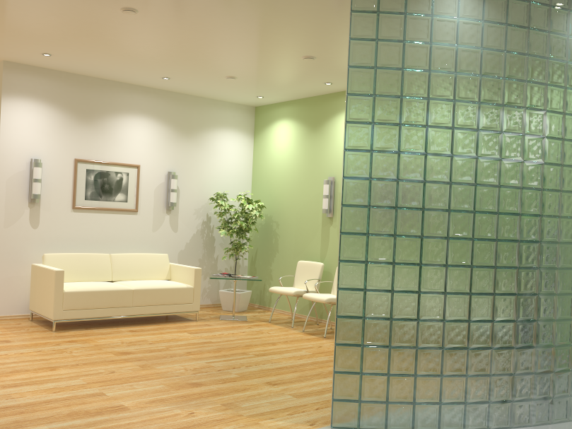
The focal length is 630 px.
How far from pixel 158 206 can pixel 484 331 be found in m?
5.93

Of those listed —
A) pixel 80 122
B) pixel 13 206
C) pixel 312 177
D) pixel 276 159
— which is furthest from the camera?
pixel 276 159

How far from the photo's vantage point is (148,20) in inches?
239

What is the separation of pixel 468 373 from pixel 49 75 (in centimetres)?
656

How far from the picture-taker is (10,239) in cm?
803

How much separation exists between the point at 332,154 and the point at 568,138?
4.44m

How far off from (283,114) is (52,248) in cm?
407

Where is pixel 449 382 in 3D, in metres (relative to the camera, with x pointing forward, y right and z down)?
(4.60, 1.18, 1.22)

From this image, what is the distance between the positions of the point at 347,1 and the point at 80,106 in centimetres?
470

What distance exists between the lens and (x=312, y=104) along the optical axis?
31.2ft

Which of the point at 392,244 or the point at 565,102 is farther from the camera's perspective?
the point at 565,102

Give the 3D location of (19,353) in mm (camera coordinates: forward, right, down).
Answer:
(6199, -2681, 1401)

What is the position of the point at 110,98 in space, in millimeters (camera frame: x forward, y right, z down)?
(8886, -2512, -1661)

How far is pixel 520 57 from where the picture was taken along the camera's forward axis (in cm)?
475

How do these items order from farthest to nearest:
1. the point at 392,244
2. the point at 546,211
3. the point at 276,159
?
the point at 276,159 → the point at 546,211 → the point at 392,244

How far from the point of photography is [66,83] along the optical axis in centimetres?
847

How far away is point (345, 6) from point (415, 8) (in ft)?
3.47

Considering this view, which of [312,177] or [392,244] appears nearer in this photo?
[392,244]

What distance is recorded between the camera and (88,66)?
8.11m

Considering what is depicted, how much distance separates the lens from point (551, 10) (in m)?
4.85

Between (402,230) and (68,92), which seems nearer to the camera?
(402,230)

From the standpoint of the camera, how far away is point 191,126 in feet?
32.1

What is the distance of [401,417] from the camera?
4537mm
